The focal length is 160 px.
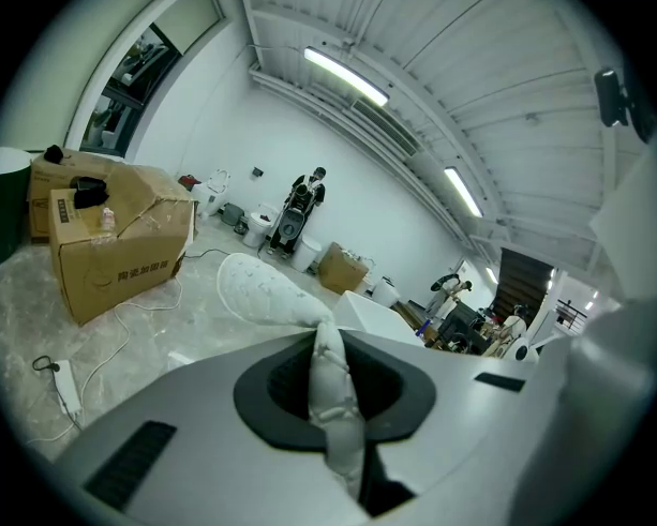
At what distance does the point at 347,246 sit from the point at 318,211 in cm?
94.3

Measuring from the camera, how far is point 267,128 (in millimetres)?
2222

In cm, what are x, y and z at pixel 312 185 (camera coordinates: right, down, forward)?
(-24.3, -116.4, 227.0)

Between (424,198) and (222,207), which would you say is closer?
(222,207)

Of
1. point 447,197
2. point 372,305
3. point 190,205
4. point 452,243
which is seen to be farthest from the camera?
point 452,243

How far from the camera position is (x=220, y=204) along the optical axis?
2.288 m

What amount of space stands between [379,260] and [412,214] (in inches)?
51.02

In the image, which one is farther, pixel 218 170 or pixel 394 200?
pixel 394 200

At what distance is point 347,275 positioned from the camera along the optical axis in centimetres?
266.2

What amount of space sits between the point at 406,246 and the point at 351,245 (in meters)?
1.412

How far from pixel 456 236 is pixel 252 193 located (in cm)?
497.8

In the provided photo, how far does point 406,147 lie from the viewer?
2.075 m

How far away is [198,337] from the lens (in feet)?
2.527

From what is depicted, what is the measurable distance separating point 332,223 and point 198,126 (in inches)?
111.99

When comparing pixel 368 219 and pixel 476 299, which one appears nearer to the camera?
pixel 368 219

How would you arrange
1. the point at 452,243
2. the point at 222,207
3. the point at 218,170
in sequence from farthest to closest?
the point at 452,243, the point at 222,207, the point at 218,170

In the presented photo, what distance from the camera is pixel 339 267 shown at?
102.20 inches

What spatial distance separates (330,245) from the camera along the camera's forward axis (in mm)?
3247

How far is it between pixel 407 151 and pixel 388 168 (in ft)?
2.160

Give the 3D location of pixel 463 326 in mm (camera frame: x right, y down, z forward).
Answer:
(2484, 1200, 2386)

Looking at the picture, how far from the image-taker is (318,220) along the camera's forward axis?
3.020m

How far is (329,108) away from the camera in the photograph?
1918 mm

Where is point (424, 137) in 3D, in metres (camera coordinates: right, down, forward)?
(1.474, -1.887, 1.832)
